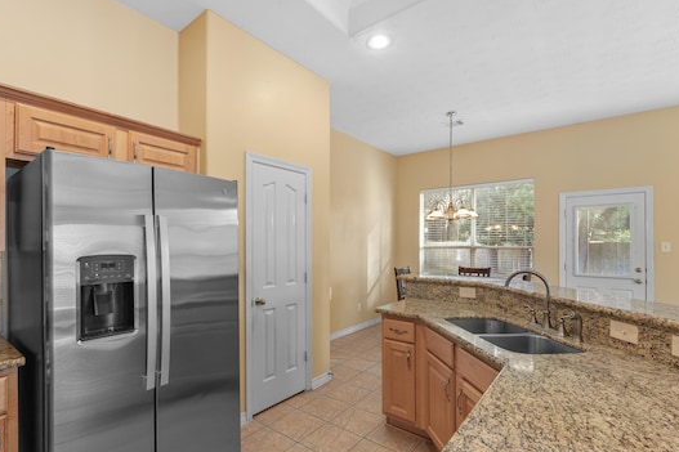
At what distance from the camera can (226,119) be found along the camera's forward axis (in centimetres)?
260

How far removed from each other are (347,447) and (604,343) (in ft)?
5.49

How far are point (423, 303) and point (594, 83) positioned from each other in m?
3.05

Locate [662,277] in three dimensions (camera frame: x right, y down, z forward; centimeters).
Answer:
(391, 63, 412)

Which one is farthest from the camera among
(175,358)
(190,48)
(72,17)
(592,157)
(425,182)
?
(425,182)

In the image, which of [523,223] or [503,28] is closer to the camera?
[503,28]

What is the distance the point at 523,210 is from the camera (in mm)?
5208

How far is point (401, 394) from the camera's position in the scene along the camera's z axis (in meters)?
2.43

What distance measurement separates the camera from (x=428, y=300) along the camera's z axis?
9.53ft

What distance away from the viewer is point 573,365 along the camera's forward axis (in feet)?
4.57

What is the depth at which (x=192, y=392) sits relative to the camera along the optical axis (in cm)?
176

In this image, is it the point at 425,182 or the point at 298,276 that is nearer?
the point at 298,276

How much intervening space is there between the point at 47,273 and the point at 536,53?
12.7 ft

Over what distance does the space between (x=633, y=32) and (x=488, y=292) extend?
2420 millimetres

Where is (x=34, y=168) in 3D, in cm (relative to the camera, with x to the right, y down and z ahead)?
(-137, -26, 151)

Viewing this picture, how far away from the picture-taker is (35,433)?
141cm

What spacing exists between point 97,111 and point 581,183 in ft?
17.9

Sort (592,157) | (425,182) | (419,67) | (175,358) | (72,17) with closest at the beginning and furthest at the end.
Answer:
1. (175,358)
2. (72,17)
3. (419,67)
4. (592,157)
5. (425,182)

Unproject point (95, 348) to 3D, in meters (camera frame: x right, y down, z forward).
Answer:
(-1.07, 0.54, 1.44)

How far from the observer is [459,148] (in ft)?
19.2

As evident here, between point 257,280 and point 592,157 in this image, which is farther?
point 592,157

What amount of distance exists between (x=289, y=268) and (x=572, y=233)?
4103mm

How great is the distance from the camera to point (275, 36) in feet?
9.35
